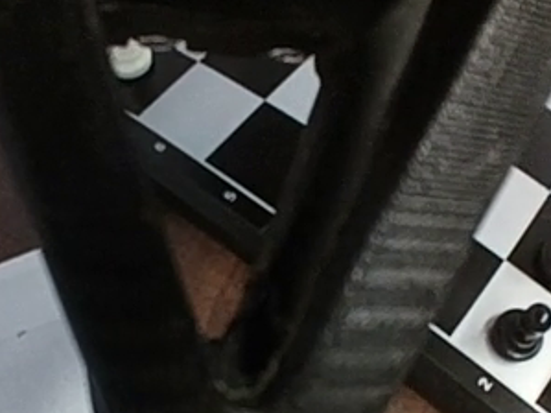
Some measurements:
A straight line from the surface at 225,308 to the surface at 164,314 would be 6.0 inches long.
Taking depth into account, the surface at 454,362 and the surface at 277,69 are 4.7 inches apart.
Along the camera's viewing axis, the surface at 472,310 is 6.9 inches out.
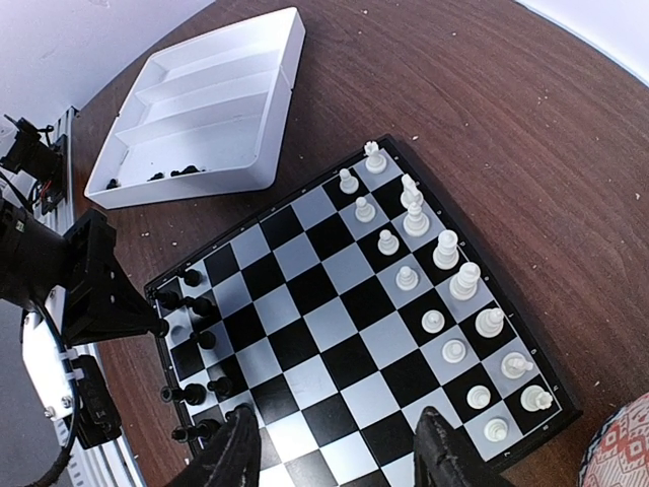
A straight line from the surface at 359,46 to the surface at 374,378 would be 14.8 inches long.
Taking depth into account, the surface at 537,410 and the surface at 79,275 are 12.0 inches apart.
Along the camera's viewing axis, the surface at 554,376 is 7.4 inches out.
